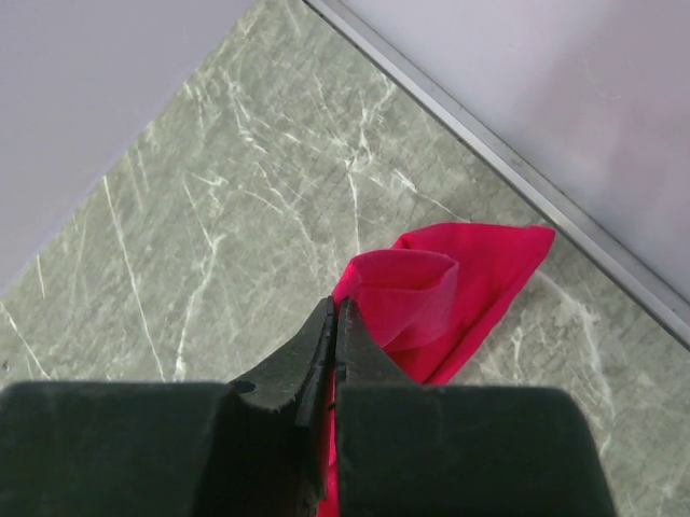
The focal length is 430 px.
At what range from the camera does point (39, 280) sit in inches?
22.02

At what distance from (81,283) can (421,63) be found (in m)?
0.480

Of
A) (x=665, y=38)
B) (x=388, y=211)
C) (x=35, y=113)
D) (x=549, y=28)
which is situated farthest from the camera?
(x=35, y=113)

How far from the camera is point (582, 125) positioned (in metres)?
0.293

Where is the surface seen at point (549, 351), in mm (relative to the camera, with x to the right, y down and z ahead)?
(154, 75, 332)

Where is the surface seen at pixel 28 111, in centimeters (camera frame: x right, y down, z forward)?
(-33.7, -15.0, 43.6)

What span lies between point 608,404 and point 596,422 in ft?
0.054

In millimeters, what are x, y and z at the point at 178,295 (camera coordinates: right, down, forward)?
(-195, 44, 472)

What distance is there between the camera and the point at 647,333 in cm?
31.0

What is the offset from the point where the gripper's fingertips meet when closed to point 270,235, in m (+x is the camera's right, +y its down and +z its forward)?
(-0.081, -0.040, 0.290)

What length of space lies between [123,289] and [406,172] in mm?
361

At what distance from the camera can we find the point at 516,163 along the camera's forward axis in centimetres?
37.0

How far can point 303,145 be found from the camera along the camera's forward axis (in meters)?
0.440

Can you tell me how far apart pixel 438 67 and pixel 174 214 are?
0.328 metres

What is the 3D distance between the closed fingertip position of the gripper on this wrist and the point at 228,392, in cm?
11.4

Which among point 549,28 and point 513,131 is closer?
point 549,28

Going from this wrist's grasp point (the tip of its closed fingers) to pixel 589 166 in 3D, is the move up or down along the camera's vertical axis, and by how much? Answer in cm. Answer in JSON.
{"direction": "up", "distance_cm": 8.5}

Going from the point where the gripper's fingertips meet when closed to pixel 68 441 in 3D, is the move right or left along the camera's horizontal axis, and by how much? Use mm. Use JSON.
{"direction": "left", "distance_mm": 16}

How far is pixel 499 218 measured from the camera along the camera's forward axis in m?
0.359

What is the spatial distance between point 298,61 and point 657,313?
16.11 inches

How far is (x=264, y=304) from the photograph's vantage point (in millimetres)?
430

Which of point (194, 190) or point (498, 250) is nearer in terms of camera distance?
point (498, 250)

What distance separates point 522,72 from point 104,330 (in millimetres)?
517

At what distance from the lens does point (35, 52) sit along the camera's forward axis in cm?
40.1

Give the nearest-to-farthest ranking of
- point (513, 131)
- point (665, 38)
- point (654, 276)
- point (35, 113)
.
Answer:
point (665, 38) < point (654, 276) < point (513, 131) < point (35, 113)

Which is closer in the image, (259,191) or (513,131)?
(513,131)

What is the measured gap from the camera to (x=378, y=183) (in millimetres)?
404
